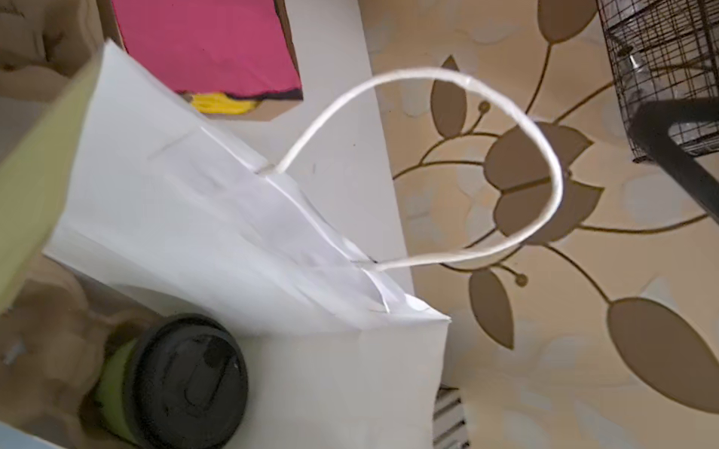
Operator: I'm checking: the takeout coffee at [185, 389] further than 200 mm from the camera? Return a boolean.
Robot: True
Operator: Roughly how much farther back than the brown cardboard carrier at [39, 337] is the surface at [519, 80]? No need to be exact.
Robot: 404 mm
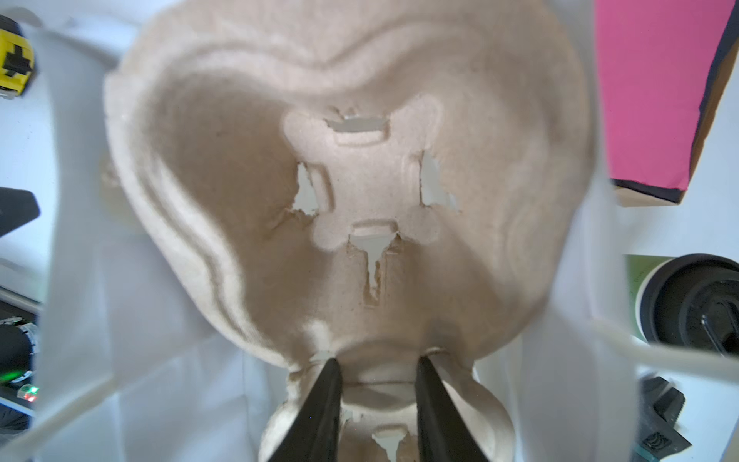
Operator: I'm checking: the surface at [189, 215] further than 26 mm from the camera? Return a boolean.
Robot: True
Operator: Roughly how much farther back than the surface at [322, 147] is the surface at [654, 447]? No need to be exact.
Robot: 233 mm
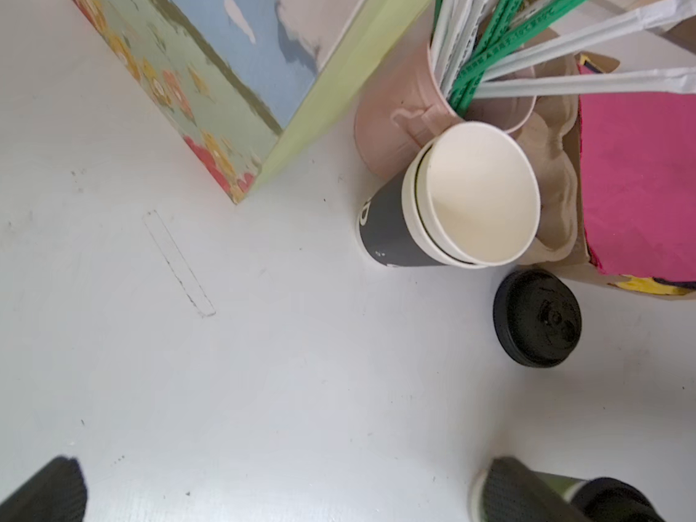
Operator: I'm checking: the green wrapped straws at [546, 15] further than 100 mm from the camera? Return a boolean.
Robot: True
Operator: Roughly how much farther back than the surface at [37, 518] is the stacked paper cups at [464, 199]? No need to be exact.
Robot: 209 mm
